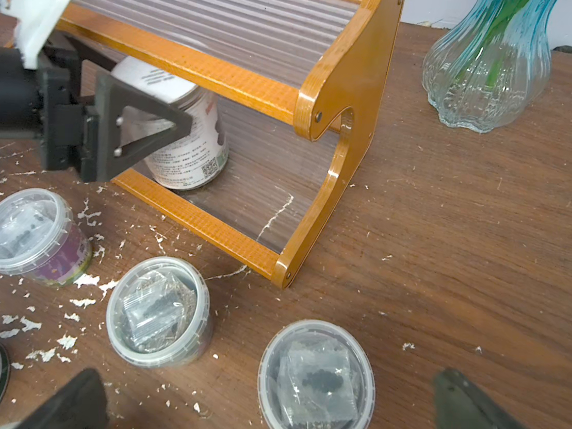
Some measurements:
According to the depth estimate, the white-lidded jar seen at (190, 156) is 314 millimeters from the camera.
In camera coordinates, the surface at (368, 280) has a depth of 312 millimeters.
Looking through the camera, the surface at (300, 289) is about 310 millimeters away.
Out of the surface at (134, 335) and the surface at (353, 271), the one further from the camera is the surface at (353, 271).
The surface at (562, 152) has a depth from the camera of 375 millimeters.
